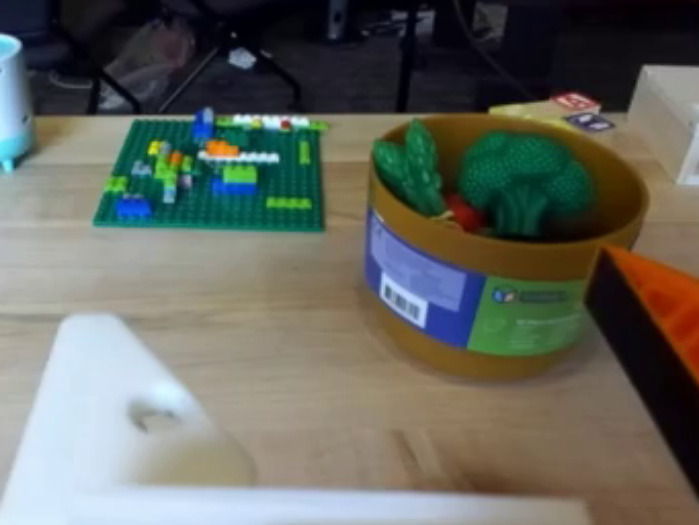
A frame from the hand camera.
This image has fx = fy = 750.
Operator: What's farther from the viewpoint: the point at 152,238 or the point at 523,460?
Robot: point at 152,238
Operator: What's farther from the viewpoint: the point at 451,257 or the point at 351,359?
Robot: point at 351,359
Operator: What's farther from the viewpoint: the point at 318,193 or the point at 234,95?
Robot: point at 234,95
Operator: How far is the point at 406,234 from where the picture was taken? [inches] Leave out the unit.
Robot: 15.1
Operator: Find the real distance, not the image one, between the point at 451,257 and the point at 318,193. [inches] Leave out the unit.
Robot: 8.5
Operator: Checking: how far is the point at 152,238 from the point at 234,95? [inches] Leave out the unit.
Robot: 98.0
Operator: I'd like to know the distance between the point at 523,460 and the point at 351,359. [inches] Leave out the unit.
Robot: 4.1
